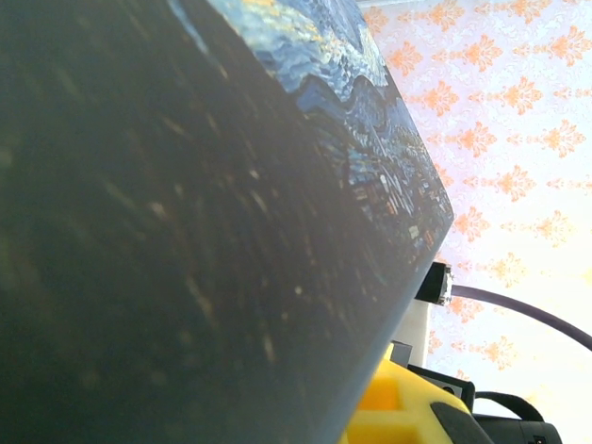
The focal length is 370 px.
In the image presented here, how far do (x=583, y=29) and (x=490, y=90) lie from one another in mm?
148

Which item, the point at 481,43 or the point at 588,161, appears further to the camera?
the point at 481,43

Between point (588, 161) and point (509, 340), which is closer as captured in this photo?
point (588, 161)

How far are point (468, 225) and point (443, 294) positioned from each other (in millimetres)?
482

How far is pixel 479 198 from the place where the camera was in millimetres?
625

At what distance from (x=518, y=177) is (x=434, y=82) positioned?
21.2 cm

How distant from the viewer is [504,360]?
24.44 inches

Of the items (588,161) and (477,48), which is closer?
(588,161)

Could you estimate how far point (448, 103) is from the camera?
63.4cm

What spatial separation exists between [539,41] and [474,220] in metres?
0.30

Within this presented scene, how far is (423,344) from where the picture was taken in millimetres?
198

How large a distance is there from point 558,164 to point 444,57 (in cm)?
25.5

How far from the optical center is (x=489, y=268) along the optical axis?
2.046ft

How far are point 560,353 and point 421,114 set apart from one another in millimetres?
453

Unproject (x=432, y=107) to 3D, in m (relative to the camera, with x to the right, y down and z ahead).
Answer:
(0.236, -0.198, 0.642)

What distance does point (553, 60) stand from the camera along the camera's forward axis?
0.58 m

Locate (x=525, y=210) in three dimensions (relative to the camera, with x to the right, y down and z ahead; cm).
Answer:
(37.4, -1.8, 60.4)

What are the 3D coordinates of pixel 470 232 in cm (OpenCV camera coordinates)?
(29.7, 1.8, 63.1)

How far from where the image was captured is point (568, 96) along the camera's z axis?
57.9 centimetres

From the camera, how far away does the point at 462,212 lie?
24.95 inches

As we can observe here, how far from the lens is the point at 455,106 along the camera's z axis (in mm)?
631
